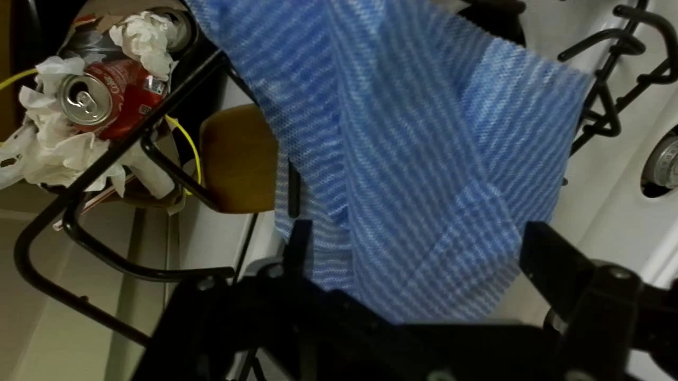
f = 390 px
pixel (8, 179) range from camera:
39.6 centimetres
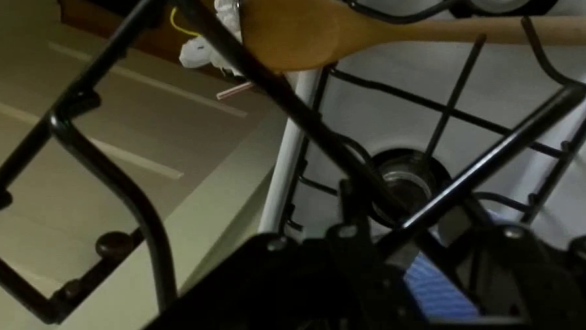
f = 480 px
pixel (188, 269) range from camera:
65.9 centimetres
